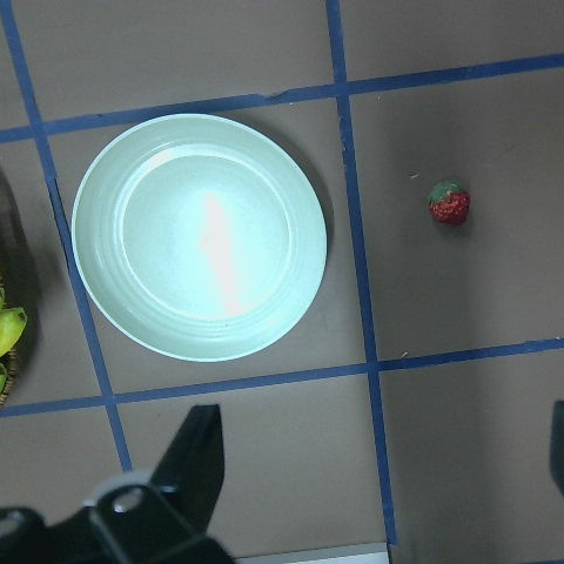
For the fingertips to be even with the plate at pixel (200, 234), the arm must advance 294 millimeters.
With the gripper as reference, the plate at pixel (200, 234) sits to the left.
